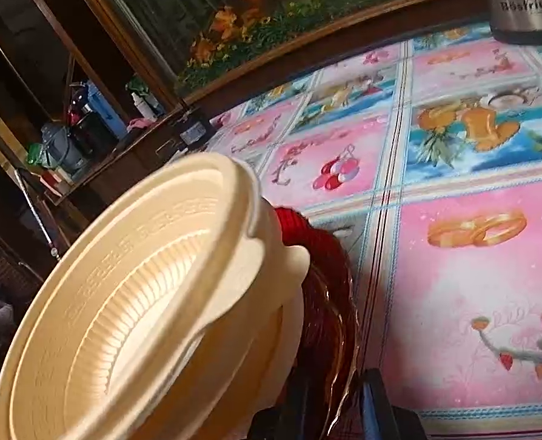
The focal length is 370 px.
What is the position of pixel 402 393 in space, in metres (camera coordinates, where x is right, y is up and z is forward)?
(0.053, -0.070, 0.132)

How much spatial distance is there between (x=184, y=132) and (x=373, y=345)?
53.2cm

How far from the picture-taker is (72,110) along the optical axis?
5.967ft

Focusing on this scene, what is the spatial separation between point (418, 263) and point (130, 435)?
0.155m

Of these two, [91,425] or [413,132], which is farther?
[413,132]

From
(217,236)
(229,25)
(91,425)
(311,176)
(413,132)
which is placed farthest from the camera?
(229,25)

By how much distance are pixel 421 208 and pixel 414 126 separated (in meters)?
0.112

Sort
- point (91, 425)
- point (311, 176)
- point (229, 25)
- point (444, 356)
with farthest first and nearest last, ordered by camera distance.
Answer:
point (229, 25) > point (311, 176) > point (444, 356) > point (91, 425)

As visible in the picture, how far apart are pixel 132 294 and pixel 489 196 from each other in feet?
0.667

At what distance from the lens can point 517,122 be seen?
0.222 meters

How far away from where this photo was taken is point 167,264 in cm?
18.0

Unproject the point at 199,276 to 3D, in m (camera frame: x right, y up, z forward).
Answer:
(-0.018, -0.013, 0.090)

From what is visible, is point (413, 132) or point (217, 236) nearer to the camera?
point (217, 236)

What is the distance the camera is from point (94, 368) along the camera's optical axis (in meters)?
0.166

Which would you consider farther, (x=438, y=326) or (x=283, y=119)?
(x=283, y=119)

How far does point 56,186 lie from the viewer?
187.2 centimetres

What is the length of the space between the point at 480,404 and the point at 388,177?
0.171 m

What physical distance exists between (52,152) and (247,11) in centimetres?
120.5

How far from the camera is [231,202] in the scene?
113mm

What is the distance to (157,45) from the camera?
1.431 m

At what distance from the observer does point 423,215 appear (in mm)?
203

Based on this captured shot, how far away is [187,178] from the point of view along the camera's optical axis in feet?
0.517

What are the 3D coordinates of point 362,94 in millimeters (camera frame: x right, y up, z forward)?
(100, 149, 407)
